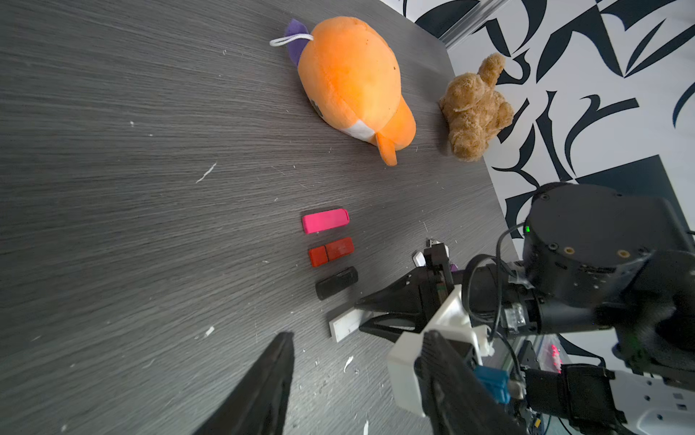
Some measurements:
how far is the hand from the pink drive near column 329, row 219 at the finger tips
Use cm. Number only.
17.7

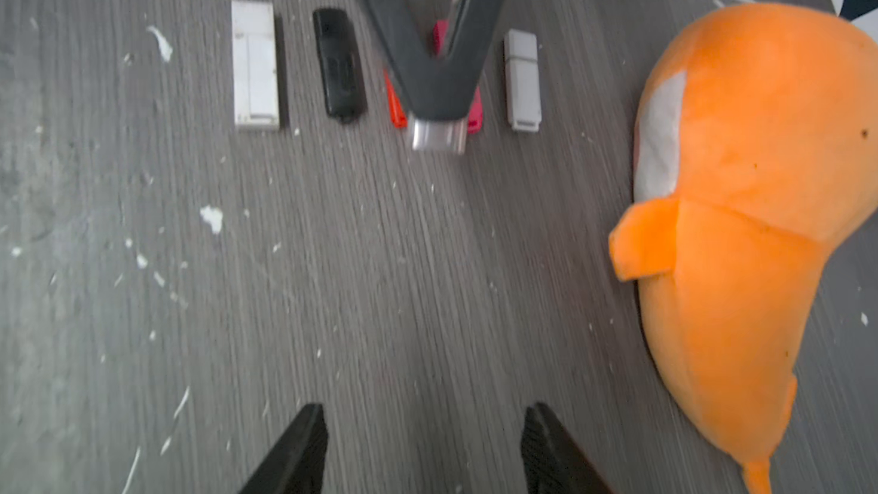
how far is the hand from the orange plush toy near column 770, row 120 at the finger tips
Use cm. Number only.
17.6

